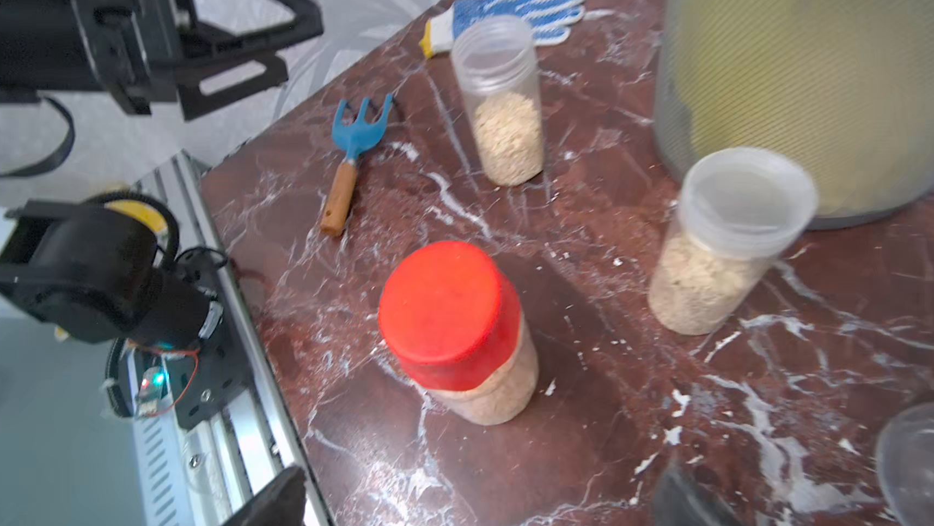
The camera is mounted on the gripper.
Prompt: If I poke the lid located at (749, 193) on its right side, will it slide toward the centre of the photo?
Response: yes

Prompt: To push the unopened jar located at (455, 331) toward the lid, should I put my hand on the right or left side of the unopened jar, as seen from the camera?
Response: left

